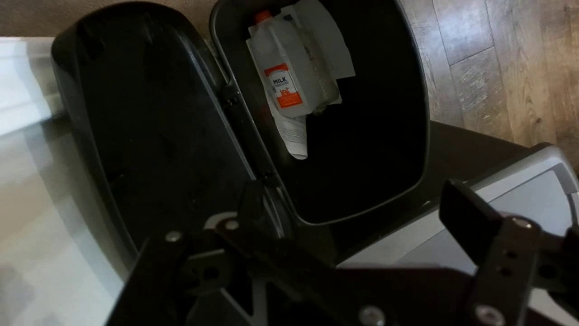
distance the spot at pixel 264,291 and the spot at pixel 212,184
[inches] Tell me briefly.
Roughly 13.3 in.
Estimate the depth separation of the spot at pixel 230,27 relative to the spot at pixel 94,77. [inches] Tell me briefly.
My estimate is 11.5 in.
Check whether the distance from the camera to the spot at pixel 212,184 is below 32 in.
Yes
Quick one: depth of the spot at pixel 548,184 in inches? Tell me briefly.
Looks like 21.6 in.
